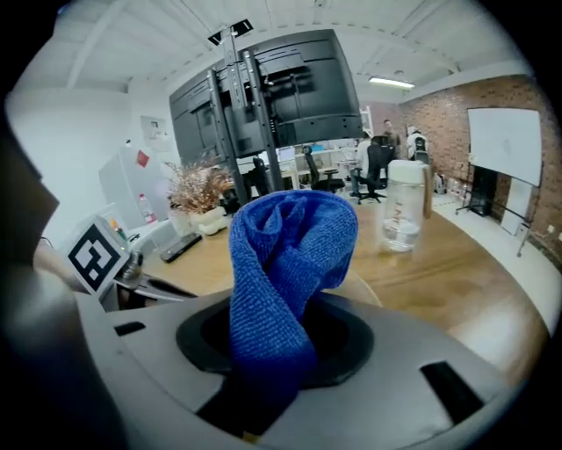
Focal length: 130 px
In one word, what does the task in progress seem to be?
Holding
Work out whether the cloth at (285, 256) or the spot at (371, 208) is the more distant one. Answer in a sentence.
Ranking the cloth at (285, 256) and the spot at (371, 208) by depth, the farther comes out as the spot at (371, 208).
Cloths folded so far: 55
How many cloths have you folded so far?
You have folded 55 cloths so far.
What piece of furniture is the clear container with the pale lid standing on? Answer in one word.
Table
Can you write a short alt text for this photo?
A fisheye view of a blue cloth in front of a wooden table in an office with a brick wall and a whiteboard.
